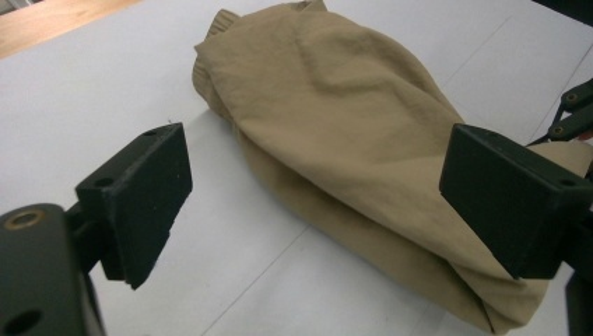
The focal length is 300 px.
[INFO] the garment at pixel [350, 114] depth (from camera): 19.9 cm
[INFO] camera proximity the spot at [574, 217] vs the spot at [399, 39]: The spot at [574, 217]
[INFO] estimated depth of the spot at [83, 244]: 6.2 cm
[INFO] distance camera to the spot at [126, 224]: 6.7 cm
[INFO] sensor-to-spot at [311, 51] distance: 20.1 cm
